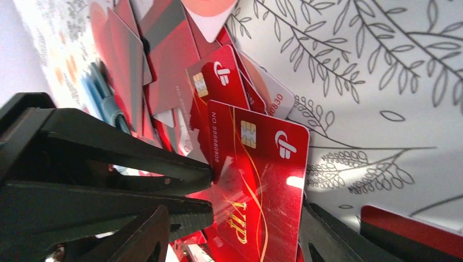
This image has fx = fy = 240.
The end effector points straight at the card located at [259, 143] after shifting 0.3 inches right and 1.1 inches up.
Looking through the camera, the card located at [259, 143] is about 3.7 inches away.
